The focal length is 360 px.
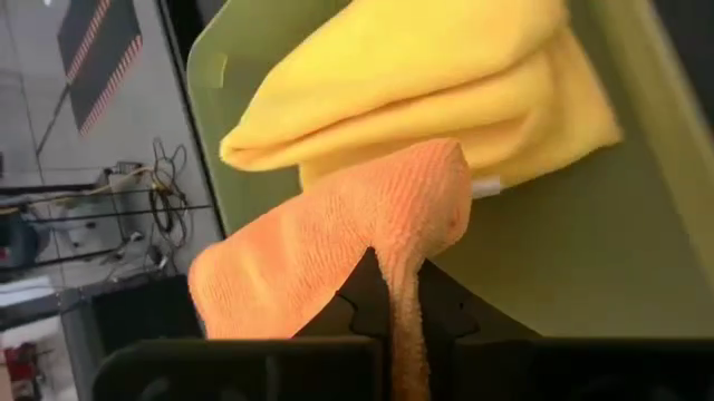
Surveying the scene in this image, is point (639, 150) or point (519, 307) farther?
point (519, 307)

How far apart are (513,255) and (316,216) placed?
0.321ft

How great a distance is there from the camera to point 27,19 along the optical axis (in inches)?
120.63

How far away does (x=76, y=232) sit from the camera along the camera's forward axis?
2.710 m

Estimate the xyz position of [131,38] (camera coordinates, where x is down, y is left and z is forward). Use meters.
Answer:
(-1.044, 1.443, 2.251)

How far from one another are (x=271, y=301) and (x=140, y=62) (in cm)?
272.4

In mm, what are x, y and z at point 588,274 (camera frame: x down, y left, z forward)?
(29, -93, 146)

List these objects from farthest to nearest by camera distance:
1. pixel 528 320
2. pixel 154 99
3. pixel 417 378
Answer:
pixel 154 99 > pixel 528 320 > pixel 417 378

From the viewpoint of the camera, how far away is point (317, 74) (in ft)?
0.483

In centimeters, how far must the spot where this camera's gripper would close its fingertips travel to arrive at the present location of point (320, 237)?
2.4

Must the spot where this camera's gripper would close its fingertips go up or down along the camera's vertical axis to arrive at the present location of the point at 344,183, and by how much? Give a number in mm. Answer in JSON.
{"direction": "up", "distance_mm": 25}

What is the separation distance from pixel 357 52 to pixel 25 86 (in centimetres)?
444.8

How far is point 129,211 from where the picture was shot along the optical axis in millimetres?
2606

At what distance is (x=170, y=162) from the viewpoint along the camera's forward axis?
7.218 feet

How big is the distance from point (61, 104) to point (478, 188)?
12.858 ft

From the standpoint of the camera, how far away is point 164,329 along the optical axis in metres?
2.053

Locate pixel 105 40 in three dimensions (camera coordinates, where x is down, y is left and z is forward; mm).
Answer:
(-1128, 1757, 2463)

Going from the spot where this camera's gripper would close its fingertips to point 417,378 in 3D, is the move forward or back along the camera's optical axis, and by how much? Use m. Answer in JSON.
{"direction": "back", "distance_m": 0.035}

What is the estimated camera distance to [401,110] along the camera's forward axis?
0.138 meters

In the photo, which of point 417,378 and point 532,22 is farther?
point 532,22

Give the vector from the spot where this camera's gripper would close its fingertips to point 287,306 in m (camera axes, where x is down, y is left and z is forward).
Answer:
(0.015, 0.034, 0.009)

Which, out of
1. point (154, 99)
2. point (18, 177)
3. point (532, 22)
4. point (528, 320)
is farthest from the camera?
point (18, 177)

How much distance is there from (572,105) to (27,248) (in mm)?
3375

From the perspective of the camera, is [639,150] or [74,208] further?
[74,208]

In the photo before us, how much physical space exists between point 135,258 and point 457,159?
301.5 centimetres

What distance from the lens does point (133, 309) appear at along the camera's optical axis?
196.6 centimetres

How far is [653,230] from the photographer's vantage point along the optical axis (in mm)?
131
